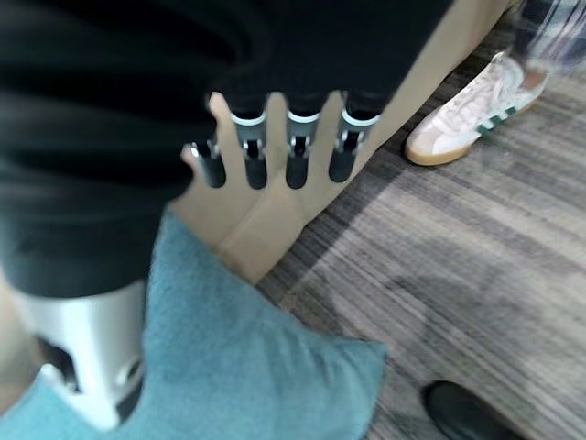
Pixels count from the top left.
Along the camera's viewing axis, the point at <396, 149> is 58.9 cm out.
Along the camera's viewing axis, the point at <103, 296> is 6.5 cm out.
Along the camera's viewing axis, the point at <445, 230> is 49.8 cm out.
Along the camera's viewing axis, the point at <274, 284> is 55.8 cm out.
